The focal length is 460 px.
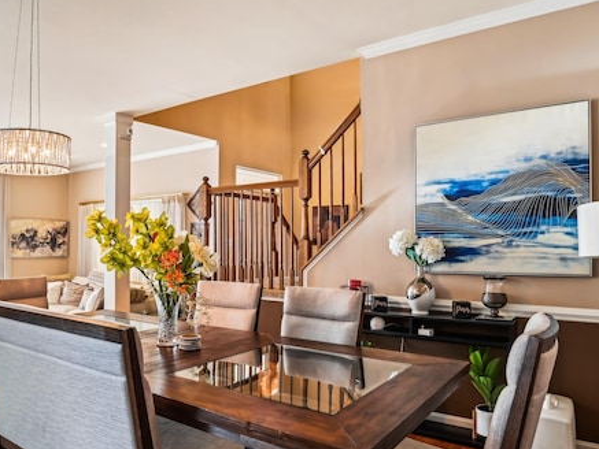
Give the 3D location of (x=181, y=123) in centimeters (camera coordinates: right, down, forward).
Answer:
(-141, -119, 545)

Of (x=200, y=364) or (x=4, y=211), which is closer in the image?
(x=200, y=364)

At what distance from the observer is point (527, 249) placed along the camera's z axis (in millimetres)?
2987

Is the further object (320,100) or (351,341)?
(320,100)

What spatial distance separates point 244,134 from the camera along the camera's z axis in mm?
6346

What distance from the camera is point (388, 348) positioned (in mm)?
3355

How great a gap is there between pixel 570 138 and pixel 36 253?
24.9 feet

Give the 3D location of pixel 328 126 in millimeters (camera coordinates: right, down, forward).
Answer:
(388, -1394, 6811)

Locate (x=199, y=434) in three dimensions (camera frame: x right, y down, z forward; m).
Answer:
(-0.38, 0.80, 1.68)

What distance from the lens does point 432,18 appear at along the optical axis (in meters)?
3.14

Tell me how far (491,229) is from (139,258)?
2217 mm

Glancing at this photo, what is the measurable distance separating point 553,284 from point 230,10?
254 cm

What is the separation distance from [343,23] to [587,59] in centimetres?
143

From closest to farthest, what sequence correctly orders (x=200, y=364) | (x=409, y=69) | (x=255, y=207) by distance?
1. (x=200, y=364)
2. (x=409, y=69)
3. (x=255, y=207)

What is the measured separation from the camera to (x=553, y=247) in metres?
2.92

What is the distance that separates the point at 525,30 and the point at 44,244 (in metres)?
7.43

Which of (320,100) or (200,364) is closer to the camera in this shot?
(200,364)

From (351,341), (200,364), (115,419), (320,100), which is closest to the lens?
(115,419)

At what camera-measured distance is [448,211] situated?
323cm

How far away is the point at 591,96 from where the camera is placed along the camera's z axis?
2.91 meters

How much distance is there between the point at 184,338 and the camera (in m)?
2.04

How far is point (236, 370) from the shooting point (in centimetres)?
175

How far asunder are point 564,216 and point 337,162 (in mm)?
4234
